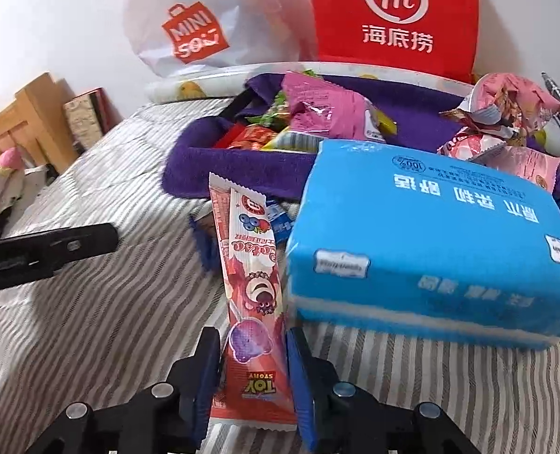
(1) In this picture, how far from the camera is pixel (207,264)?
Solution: 16.3 cm
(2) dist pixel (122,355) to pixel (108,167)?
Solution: 24.4 cm
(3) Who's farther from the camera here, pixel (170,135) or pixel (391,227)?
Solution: pixel (170,135)
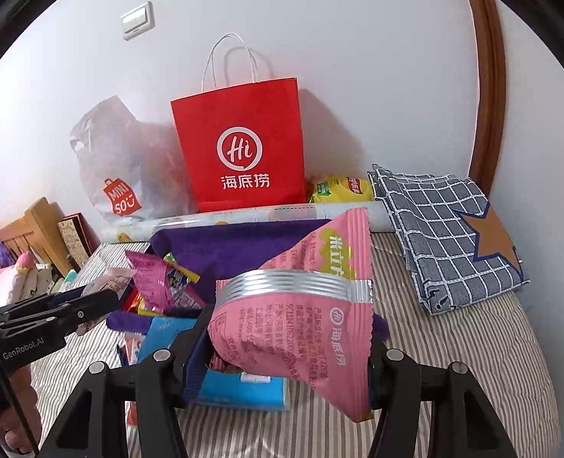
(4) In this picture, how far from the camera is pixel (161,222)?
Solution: 43.4 cm
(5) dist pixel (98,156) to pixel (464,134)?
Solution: 81.9 cm
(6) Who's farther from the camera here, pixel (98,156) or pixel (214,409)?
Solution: pixel (98,156)
